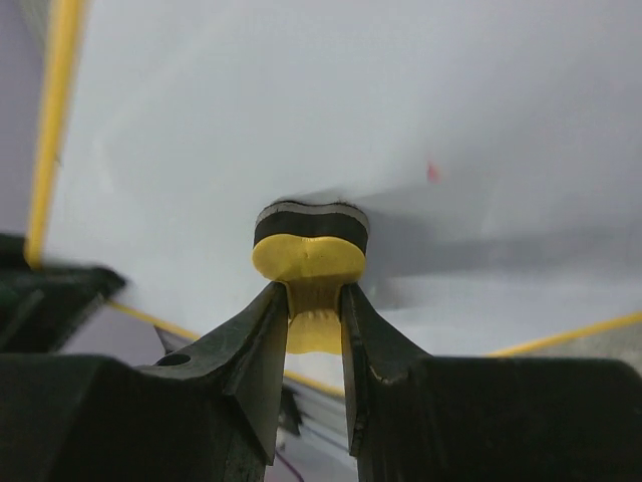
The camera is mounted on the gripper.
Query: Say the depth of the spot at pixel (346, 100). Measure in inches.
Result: roughly 4.3 in
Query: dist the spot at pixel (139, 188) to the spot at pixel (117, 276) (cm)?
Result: roughly 6.4 cm
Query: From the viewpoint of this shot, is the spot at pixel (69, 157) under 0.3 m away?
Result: yes
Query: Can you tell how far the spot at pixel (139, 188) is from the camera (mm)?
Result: roughly 148 mm
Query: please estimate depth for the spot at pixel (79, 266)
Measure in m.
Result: roughly 0.187 m
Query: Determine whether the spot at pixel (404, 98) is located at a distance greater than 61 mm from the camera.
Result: yes
